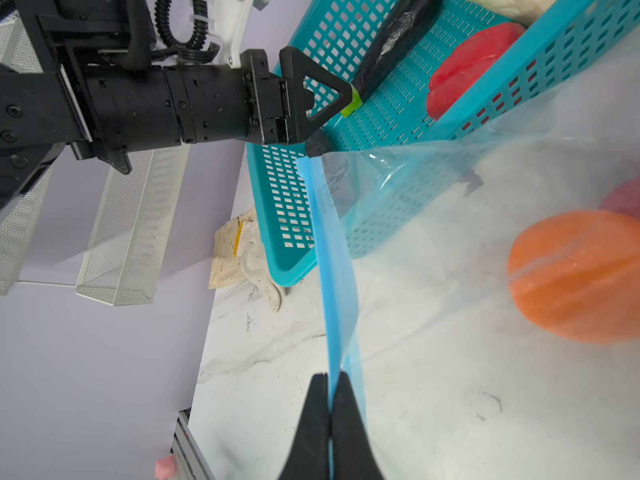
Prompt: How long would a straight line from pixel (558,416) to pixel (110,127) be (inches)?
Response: The distance is about 13.4 inches.

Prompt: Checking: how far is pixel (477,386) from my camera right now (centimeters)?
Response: 20.4 centimeters.

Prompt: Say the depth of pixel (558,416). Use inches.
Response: About 6.6 inches.

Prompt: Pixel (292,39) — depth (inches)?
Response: Maybe 12.5 inches.

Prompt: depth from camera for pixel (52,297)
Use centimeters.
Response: Around 48.4 centimeters.

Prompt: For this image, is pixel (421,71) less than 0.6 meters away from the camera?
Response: Yes.

